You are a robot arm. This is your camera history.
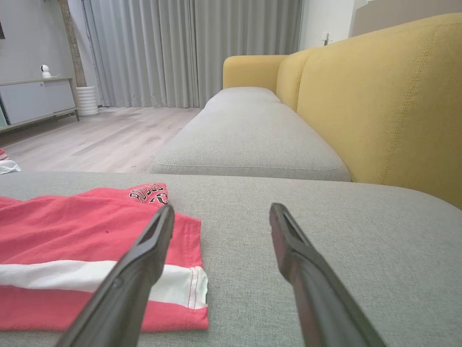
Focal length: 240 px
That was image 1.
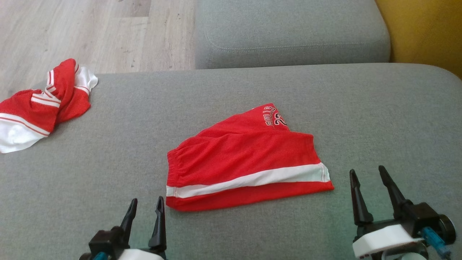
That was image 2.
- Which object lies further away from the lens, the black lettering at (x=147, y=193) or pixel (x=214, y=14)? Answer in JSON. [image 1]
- {"value": "pixel (x=214, y=14)"}
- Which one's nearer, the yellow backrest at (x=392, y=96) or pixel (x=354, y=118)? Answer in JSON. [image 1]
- {"value": "yellow backrest at (x=392, y=96)"}
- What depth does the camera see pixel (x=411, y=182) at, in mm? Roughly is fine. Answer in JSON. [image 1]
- {"value_mm": 563}
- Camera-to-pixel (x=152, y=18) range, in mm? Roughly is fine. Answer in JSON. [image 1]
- {"value_mm": 3339}
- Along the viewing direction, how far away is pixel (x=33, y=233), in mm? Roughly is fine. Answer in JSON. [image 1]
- {"value_mm": 218}
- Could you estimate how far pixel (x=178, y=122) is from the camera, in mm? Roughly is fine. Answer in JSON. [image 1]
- {"value_mm": 2709}
